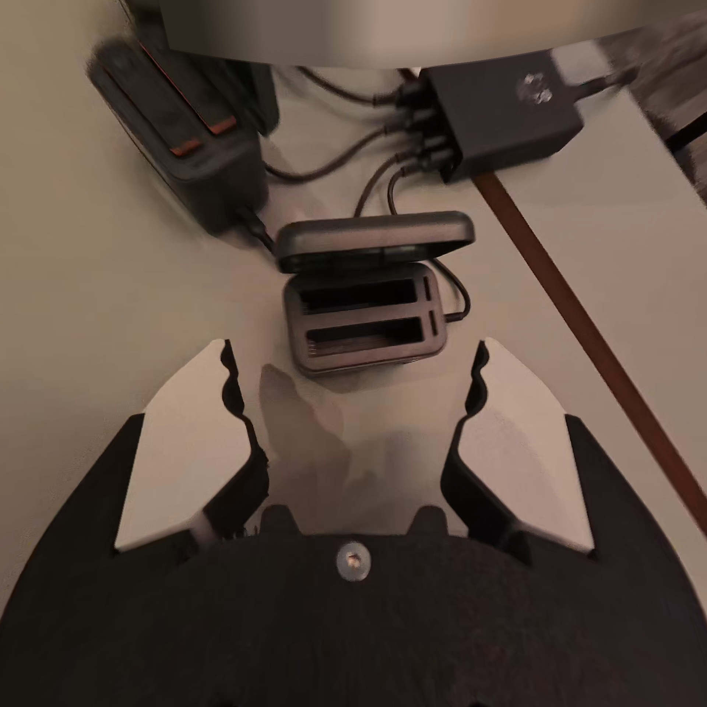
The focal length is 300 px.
[request] Which of the two, the surface at x=34, y=155 or the surface at x=598, y=658, is further from the camera?
[reply] the surface at x=34, y=155
[request] Let me check the distance from the surface at x=34, y=155 to the surface at x=501, y=299. Give it in millimetres.
[reply] 302 millimetres
[request] Report the depth value at the surface at x=386, y=367. Give it in millimetres.
[reply] 190 millimetres
[request] The surface at x=467, y=147 — depth? Give it in millimetres.
[reply] 188 millimetres
[request] I'd like the distance from the camera to the surface at x=501, y=299. Give it in millimetres.
[reply] 208 millimetres
[request] Give me the range from the camera to the surface at x=345, y=133. Give it in millimetres.
[reply] 206 millimetres
